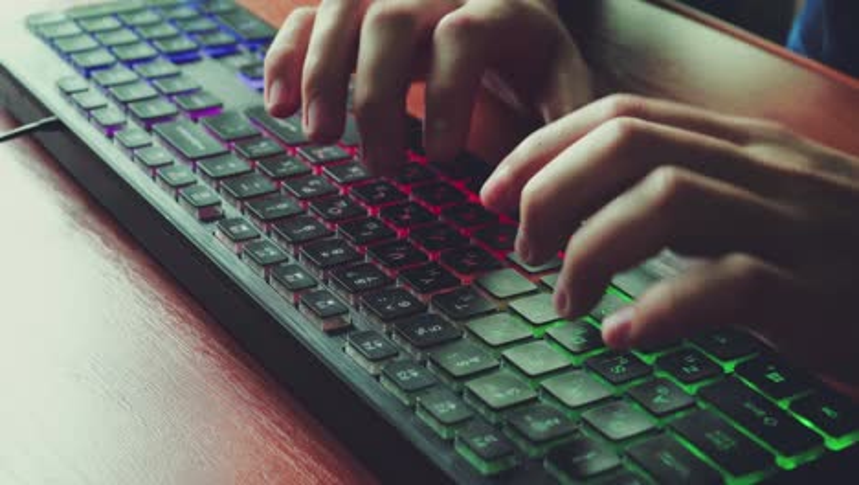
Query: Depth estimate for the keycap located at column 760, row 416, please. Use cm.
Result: approximately 34.2 cm
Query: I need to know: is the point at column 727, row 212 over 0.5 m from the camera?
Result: no
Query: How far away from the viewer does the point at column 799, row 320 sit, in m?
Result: approximately 0.343 m
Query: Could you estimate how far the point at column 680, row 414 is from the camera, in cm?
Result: approximately 34.2 cm
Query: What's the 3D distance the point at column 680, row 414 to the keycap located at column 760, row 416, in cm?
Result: approximately 1.7 cm
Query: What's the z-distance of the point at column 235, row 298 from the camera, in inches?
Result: approximately 15.0 in
